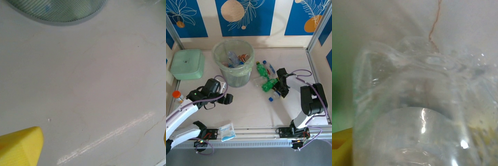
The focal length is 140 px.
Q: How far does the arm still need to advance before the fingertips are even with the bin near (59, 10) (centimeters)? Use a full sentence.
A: The fingertips would draw level with the bin near (59, 10) after a forward move of 14.9 centimeters.
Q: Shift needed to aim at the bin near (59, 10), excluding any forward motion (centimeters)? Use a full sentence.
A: You point straight at the bin near (59, 10) after moving 6.2 centimeters left and 8.2 centimeters up.
